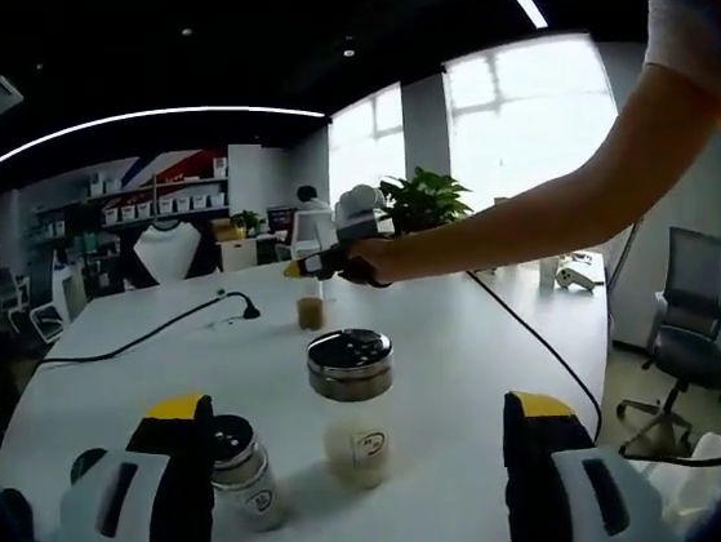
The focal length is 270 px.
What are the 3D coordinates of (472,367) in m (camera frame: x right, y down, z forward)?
(0.149, 0.126, 0.322)

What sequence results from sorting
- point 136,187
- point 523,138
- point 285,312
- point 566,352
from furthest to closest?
point 136,187, point 523,138, point 285,312, point 566,352

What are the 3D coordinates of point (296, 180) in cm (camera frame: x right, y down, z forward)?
(-127.7, -181.0, 507.9)

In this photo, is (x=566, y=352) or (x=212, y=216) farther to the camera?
(x=212, y=216)

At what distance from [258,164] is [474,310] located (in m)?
5.24

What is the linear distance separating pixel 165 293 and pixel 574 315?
3.688 feet

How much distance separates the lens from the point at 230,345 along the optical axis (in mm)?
403

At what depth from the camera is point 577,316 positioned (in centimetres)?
43.0

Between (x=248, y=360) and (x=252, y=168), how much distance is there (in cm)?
516.2

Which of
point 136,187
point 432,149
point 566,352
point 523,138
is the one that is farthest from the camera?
point 136,187

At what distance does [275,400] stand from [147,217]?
491.8 centimetres

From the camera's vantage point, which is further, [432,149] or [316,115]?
[316,115]

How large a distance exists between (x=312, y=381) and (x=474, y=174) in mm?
2681

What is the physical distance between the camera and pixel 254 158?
468.7 centimetres

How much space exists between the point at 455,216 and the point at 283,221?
8.769ft

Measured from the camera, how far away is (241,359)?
0.36m

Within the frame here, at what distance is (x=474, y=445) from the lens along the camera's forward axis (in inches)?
7.55

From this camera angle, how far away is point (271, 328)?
0.47 metres

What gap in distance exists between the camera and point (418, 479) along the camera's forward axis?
0.17m

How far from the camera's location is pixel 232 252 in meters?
2.58

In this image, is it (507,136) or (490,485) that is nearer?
(490,485)

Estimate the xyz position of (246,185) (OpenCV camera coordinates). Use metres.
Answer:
(-2.134, -1.626, 4.626)

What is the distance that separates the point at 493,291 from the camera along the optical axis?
0.65 metres
